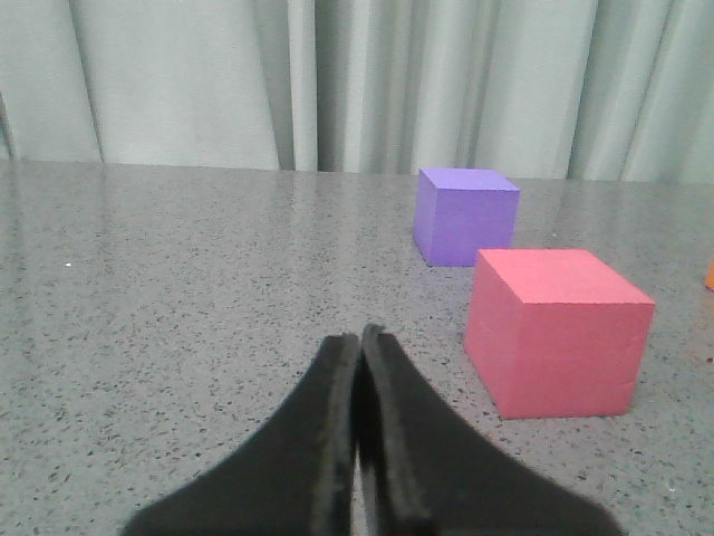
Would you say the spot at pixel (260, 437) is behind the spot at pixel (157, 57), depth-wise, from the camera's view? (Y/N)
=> N
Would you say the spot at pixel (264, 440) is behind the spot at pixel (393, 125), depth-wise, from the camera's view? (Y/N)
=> N
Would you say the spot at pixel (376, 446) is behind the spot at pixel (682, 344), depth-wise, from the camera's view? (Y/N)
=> N
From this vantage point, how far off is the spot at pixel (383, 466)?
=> about 7.9 cm
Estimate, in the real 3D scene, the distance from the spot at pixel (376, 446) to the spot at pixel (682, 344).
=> about 29.6 cm
